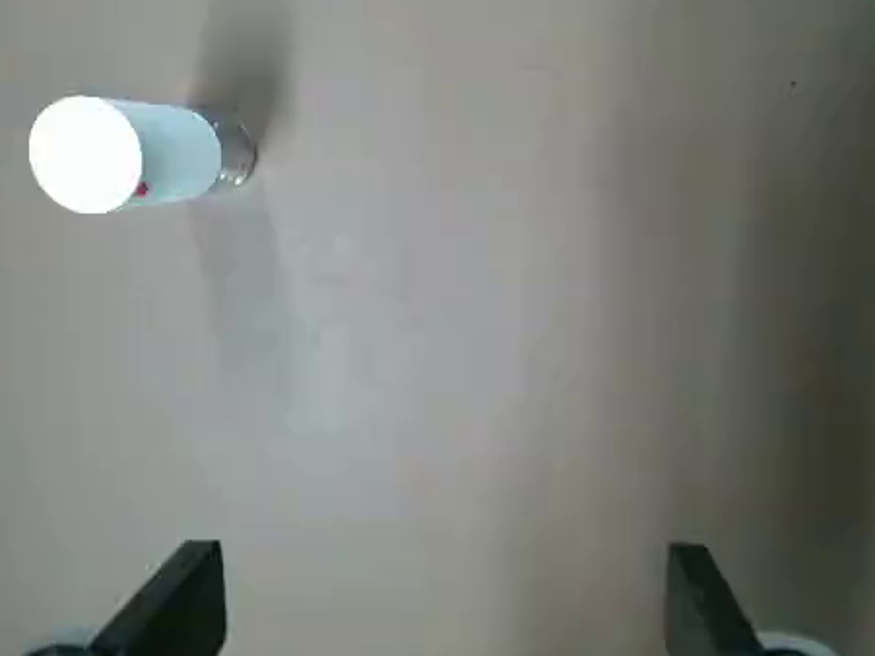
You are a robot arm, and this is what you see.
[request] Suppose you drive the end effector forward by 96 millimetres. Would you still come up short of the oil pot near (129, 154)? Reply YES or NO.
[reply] YES.
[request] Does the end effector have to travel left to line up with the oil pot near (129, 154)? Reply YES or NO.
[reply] YES.
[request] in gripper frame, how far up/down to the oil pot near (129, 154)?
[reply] Up: 100 millimetres.
